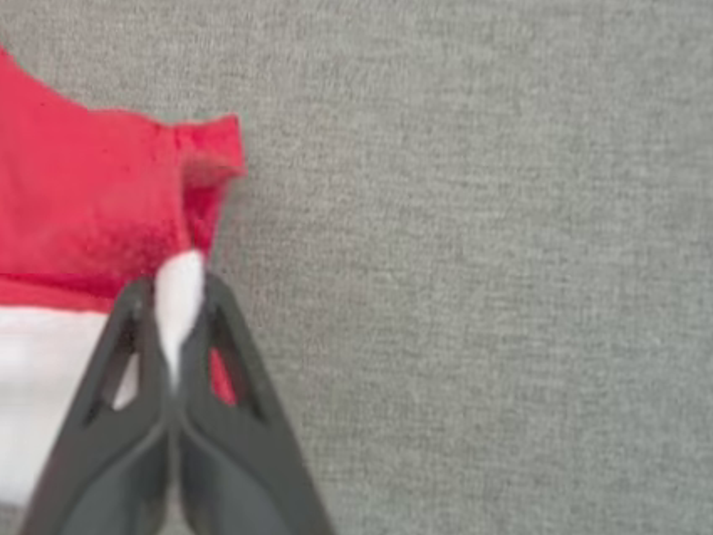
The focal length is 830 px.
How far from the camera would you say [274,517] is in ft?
0.236

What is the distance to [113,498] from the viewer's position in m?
0.071

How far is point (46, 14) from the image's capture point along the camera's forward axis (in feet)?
0.713

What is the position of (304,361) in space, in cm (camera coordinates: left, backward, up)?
(1.3, -20.9, -2.3)

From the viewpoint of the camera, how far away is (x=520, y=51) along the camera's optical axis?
0.753ft

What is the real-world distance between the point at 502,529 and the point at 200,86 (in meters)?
0.132

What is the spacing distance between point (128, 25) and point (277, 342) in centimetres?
9.6

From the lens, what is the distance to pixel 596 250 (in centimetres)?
22.1

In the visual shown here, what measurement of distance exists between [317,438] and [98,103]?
0.342ft

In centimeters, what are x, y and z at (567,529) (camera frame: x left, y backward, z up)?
(-4.7, -21.0, -6.0)

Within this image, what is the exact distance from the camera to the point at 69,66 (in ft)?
0.705

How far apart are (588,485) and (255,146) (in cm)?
11.2

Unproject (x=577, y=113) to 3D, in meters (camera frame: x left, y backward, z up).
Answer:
(-0.054, -0.228, 0.039)

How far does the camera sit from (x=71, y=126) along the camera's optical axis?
205mm

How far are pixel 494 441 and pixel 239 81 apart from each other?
0.110m

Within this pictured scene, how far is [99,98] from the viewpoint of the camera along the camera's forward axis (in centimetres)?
21.4

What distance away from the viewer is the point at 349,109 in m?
0.221
